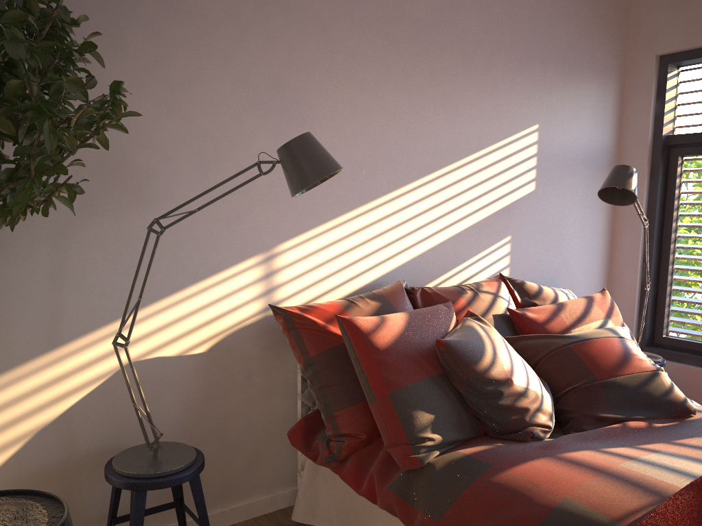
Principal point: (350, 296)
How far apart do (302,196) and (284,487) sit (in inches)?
52.3

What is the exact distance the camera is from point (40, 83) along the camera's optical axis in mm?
1369

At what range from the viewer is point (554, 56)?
354cm

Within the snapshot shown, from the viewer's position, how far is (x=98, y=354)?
2.23 m

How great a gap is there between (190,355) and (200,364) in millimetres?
58

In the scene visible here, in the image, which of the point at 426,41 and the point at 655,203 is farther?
the point at 655,203

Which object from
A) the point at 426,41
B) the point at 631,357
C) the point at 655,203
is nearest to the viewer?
the point at 631,357

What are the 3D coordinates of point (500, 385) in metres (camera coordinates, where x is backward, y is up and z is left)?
(-2.29, -0.34, -0.57)

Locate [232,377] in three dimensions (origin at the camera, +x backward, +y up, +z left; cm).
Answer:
(-256, -34, 50)

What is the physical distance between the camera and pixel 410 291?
2.83 metres

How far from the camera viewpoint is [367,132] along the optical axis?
2822 mm

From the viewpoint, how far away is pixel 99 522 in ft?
7.58

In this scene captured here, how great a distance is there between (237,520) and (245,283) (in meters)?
1.04

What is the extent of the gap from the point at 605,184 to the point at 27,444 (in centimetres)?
287

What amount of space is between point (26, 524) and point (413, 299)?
177cm

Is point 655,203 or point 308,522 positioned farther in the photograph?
point 655,203

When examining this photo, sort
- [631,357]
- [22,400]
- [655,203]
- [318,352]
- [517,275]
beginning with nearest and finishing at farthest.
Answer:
[22,400]
[318,352]
[631,357]
[517,275]
[655,203]

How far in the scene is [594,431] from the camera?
7.53 feet

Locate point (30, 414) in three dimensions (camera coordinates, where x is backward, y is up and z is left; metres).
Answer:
(-2.12, -0.41, 1.12)

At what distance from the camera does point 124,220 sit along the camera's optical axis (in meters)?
2.23

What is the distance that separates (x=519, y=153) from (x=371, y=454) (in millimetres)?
2026

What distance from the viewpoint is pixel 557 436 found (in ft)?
7.81

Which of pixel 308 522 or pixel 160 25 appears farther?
pixel 308 522
